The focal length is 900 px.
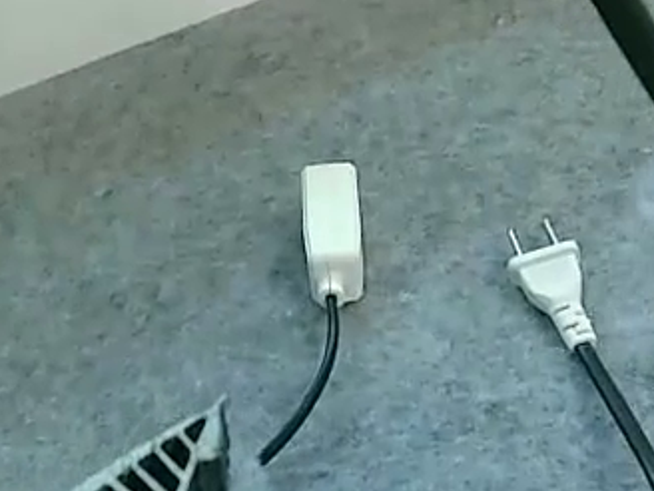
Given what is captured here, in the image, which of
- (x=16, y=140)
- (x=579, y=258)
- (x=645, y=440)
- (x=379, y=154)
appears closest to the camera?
(x=645, y=440)

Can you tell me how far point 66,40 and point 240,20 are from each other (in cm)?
9.5

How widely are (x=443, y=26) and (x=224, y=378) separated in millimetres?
208

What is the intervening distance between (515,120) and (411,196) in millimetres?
55

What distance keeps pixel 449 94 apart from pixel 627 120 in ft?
0.243

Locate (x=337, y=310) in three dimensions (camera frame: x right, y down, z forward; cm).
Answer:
(0.4, 2.4, 32.6)

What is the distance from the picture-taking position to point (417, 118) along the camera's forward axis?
389 millimetres

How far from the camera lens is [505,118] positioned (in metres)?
0.376

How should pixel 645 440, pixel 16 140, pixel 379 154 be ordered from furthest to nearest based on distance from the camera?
pixel 16 140, pixel 379 154, pixel 645 440

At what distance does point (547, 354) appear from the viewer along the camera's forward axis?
0.293 meters

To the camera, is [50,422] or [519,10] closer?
[50,422]

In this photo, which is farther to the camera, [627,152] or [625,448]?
[627,152]

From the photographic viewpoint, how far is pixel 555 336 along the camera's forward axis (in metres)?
0.297

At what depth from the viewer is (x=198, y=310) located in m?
0.343

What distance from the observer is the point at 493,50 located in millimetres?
408

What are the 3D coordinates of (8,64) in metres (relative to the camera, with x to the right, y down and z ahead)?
(-0.173, -0.098, 0.486)

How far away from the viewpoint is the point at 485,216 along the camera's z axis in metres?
0.341

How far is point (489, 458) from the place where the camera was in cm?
27.2

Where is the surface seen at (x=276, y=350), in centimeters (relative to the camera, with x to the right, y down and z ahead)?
(-1.8, 3.7, 32.0)

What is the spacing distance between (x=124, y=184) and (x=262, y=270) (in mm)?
97

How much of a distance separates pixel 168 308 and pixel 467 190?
12.4 cm

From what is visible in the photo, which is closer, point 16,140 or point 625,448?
point 625,448

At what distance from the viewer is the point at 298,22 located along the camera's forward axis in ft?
1.525
